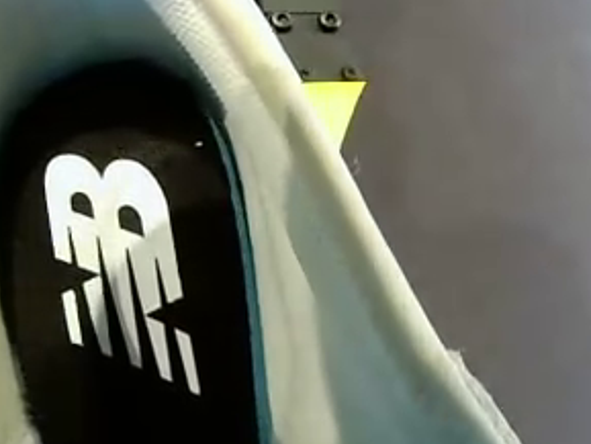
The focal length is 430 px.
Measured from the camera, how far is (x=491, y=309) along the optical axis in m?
0.14

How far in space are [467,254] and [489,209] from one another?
2.1 centimetres

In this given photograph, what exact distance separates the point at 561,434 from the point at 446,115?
0.13m

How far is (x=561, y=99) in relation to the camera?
0.17 meters

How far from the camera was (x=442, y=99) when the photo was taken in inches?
6.14

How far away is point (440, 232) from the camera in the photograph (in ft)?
0.47

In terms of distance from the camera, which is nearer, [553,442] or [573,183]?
[553,442]

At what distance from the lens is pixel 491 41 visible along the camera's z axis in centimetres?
16.9

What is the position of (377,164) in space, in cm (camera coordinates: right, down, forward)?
(2.8, -2.0, 14.5)

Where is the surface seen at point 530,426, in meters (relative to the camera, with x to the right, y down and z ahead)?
(0.094, 0.071, 0.135)

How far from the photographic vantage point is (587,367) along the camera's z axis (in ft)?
0.47

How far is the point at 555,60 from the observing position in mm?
175

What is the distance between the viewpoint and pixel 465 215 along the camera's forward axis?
147 mm

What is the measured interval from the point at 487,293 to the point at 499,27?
125 mm

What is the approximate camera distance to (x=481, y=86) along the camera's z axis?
0.16 metres

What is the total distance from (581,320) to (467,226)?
6.8cm

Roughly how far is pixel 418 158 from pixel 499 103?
0.171ft

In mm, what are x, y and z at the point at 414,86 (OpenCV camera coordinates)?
(45, -53, 155)
